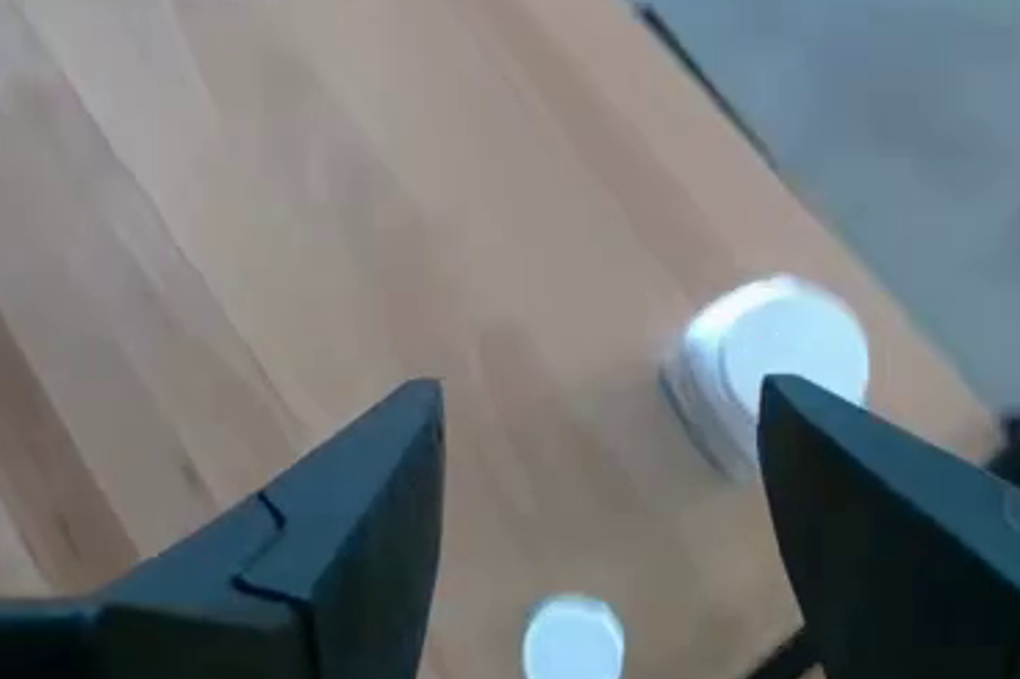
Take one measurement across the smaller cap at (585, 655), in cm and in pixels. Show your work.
Real span ≈ 2.6 cm
Edges: (522, 655), (622, 655)
Apparent span = 622 - 522 = 100 px
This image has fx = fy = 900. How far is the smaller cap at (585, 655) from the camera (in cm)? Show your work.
Distance from the camera = focal length * real span / apparent span = 900 * 2.6 / 100 = 23.4 cm
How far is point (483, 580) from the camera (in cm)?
29.7
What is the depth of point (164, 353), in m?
0.466
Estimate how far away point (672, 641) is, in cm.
29.3
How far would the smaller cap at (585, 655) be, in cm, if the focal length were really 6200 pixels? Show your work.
Distance from the camera = focal length * real span / apparent span = 6200 * 2.6 / 100 = 161.2 cm
